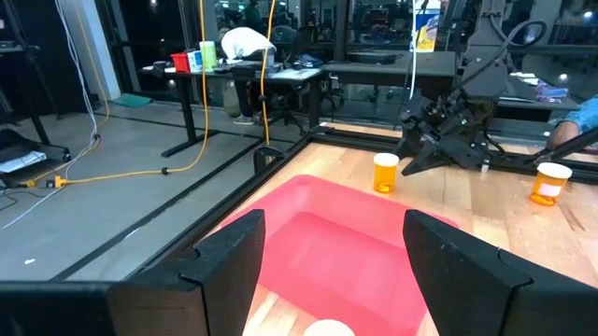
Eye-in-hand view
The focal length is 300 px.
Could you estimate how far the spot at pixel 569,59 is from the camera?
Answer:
277.0 cm
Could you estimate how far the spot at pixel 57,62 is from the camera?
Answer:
347.6 cm
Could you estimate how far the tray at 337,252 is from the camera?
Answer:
43.7 cm
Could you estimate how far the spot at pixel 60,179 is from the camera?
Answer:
224.4 cm
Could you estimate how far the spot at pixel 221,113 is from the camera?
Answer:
355.8 cm
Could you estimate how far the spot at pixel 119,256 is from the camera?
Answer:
152.0 cm
